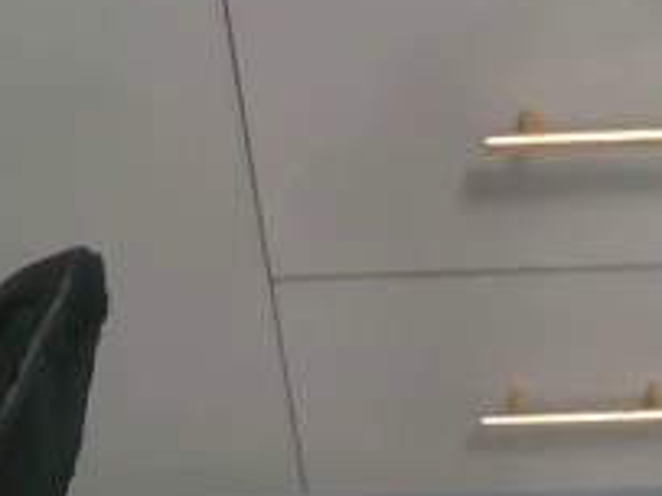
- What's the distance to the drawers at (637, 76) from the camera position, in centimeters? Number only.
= 56.1
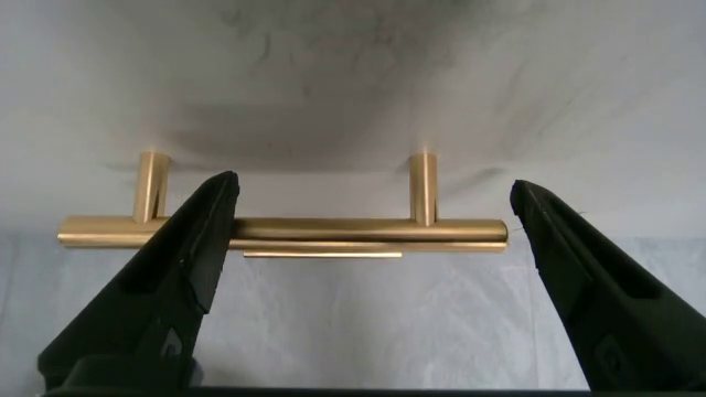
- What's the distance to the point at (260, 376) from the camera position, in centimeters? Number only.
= 52.5
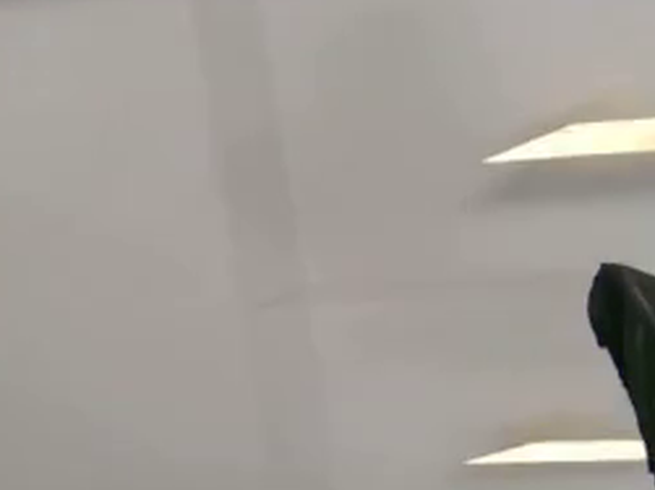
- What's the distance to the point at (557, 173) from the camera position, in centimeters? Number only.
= 43.9
